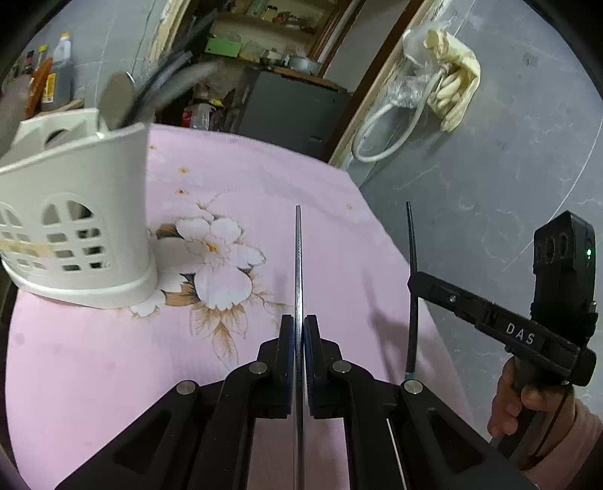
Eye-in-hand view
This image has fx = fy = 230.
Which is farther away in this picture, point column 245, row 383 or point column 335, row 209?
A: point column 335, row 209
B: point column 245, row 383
A
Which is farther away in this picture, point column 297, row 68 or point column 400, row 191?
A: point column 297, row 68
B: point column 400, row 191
A
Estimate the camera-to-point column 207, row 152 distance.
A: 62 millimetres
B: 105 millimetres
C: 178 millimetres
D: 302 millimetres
D
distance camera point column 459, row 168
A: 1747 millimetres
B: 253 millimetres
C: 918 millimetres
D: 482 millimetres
D
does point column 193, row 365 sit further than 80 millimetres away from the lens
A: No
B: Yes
B
